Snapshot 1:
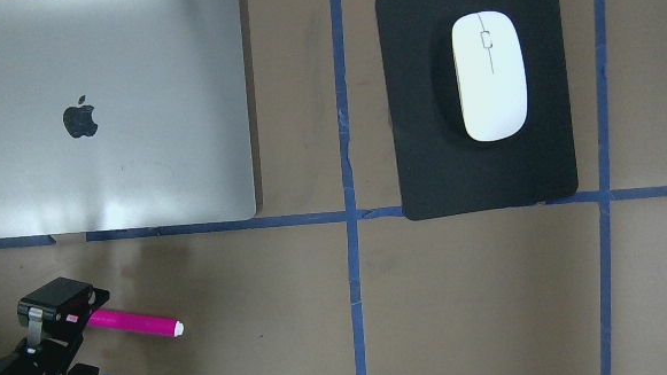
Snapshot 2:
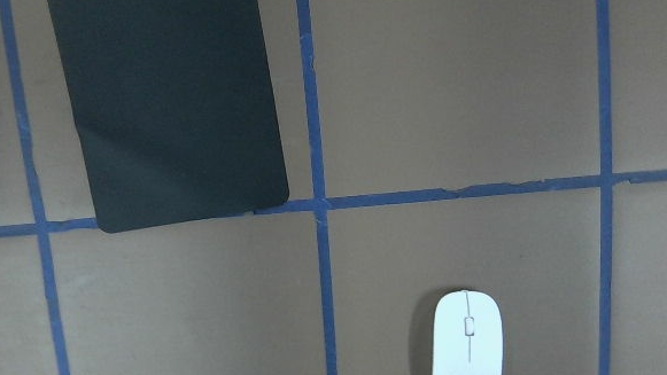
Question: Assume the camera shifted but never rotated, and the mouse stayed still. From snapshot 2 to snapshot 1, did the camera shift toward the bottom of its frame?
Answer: yes

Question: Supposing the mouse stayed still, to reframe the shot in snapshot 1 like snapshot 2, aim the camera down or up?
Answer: up

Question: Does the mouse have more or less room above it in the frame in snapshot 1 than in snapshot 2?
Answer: less

